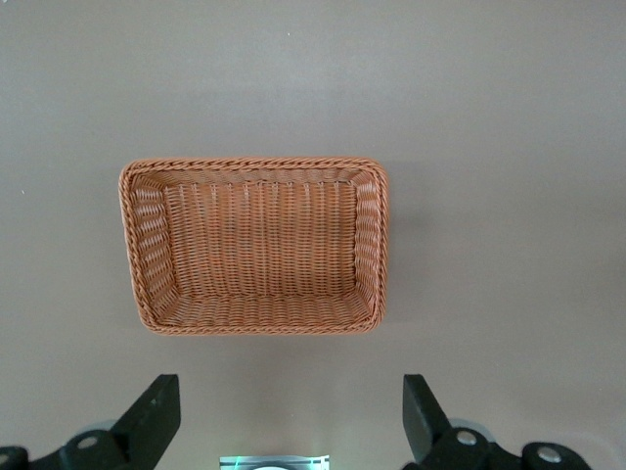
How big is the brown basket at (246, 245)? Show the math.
Actual span ≈ 34.2 cm
Opposite edges: (128, 246), (387, 245)
Span in pixels = √((387 - 128)² + (246 - 245)²) = 259 px
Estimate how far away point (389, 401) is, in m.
0.64
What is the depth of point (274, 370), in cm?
61.8
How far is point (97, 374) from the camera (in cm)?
61.6
